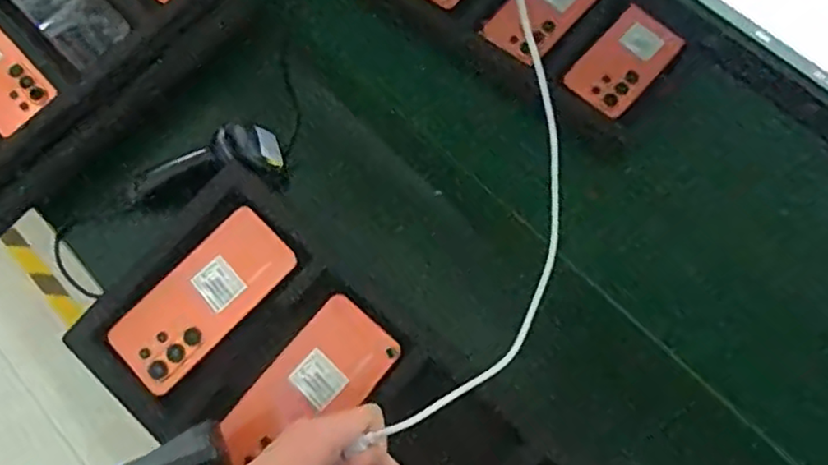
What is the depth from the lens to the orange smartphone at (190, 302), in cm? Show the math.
Edge pixels: (129, 369), (272, 228)
Physical size parallel to the image plane ≈ 18.0 cm
Size in pixels = sqrt((272 - 129)^2 + (369 - 228)^2) = 201 px
Focal length ≈ 650 px
Depth = focal length * physical size / size in pixels = 650 * 18.0 / 201 = 58.2 cm
